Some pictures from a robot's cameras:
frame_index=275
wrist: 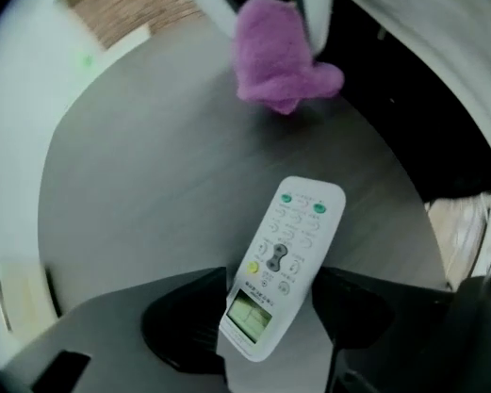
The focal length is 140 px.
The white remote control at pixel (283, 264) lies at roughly 76 mm from the camera.
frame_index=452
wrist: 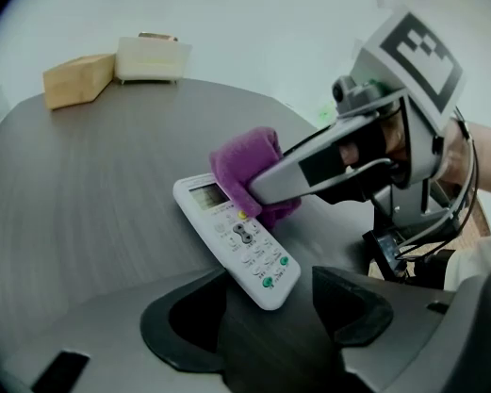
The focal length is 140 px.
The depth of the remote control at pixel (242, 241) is 108 mm.
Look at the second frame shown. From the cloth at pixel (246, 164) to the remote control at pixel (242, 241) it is 67 mm.
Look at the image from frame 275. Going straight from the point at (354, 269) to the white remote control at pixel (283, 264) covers 73 mm.
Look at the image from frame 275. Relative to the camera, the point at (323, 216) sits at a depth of 75 mm.
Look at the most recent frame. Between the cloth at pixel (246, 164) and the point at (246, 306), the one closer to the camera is the point at (246, 306).
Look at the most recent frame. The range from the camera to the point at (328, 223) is 194 mm.
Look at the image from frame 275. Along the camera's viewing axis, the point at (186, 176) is 132 mm out.
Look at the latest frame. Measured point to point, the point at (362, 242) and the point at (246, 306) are 229 mm apart.
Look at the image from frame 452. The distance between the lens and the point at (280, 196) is 116 mm.
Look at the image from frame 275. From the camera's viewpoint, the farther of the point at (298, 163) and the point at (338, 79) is the point at (298, 163).
